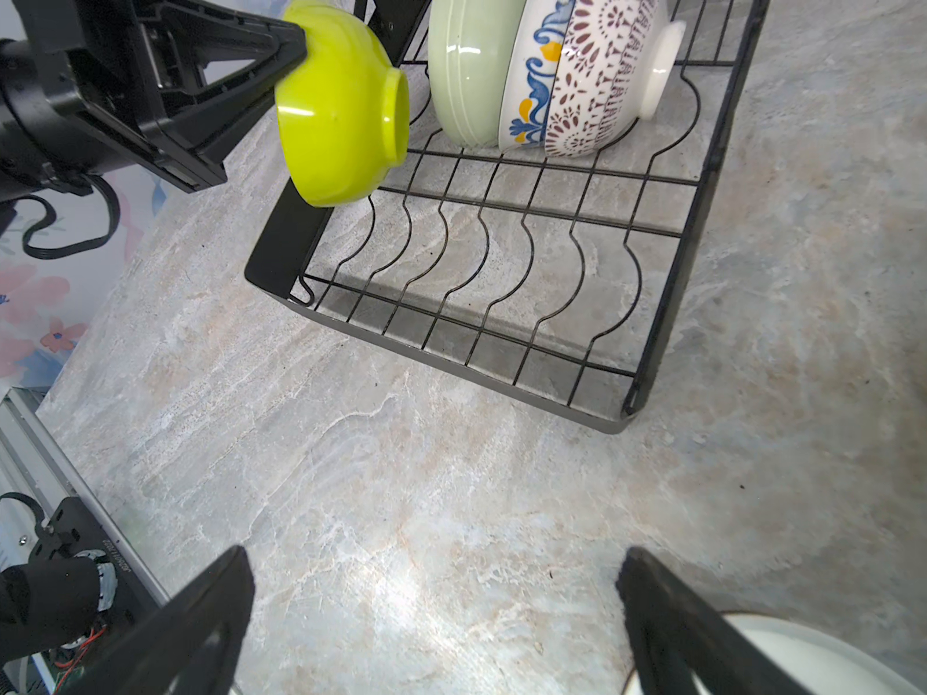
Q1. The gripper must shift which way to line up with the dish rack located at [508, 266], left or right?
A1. Right

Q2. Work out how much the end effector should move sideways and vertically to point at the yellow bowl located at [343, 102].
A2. 56 millimeters left, 105 millimeters up

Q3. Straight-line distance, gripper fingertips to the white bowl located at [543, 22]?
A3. 265 millimeters

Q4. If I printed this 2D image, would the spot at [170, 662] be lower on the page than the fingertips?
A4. Yes

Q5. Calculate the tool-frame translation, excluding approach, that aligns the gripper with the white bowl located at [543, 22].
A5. 57 millimeters right, 144 millimeters up

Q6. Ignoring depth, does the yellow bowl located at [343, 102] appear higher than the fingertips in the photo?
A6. Yes

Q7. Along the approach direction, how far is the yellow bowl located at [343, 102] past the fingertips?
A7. 189 millimeters

